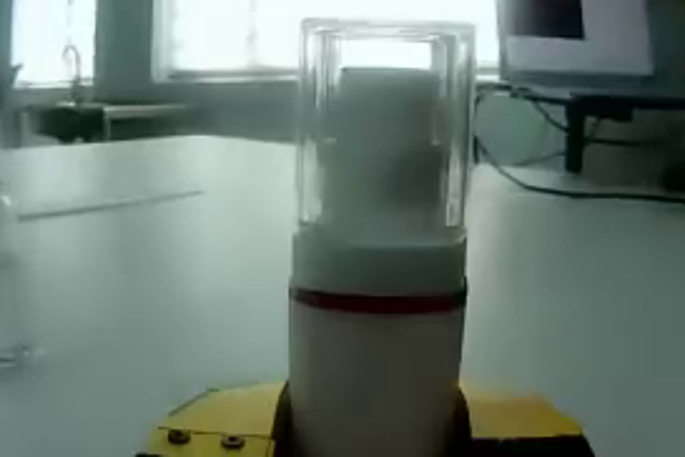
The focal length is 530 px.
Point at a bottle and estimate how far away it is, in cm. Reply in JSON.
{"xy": [387, 89], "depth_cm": 8.4}
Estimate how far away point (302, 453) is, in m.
0.094
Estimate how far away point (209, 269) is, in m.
0.350
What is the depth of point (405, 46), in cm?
8.4
